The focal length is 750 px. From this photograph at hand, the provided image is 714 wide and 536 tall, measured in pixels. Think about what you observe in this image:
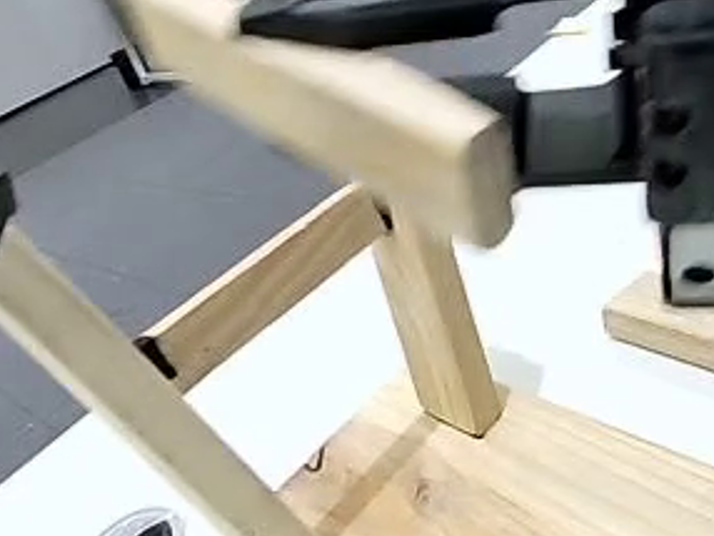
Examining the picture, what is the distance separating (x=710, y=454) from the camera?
311 mm

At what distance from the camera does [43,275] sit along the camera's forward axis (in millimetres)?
211

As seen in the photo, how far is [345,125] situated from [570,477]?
209mm

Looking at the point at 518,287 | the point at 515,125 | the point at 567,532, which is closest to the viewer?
the point at 515,125

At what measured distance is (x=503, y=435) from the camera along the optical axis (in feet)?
1.066

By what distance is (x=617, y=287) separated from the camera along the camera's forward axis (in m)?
0.421

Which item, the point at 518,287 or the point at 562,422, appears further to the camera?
the point at 518,287

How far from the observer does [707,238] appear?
0.450 feet

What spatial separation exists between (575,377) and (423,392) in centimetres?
8.8

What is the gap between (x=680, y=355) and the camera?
358 millimetres

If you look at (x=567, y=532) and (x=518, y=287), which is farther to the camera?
(x=518, y=287)

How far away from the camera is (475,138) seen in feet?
0.401

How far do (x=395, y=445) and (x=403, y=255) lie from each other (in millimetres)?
93

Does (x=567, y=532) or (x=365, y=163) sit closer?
(x=365, y=163)

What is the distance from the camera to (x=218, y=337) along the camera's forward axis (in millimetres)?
272

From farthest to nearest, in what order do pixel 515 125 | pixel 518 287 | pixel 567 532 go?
pixel 518 287
pixel 567 532
pixel 515 125

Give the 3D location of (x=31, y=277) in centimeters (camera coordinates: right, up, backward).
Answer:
(-8.5, -0.2, -20.9)

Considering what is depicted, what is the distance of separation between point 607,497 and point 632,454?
0.074 ft

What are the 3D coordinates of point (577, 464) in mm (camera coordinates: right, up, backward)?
(86, -76, -299)

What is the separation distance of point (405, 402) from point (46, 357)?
183 millimetres

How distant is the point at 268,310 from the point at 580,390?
17.3 cm

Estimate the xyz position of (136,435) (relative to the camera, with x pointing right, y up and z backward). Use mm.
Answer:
(-65, -49, -241)

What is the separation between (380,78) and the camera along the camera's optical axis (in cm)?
13.4
